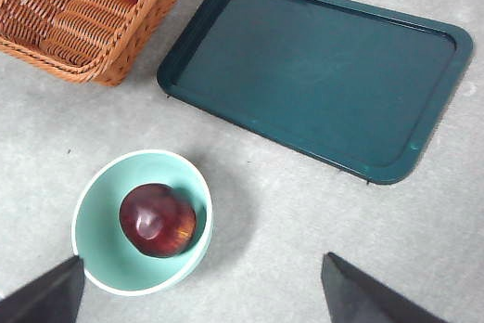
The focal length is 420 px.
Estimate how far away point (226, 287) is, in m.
0.35
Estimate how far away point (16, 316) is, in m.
0.09
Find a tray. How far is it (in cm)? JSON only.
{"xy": [322, 75], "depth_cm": 39.7}
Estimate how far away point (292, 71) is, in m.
0.41
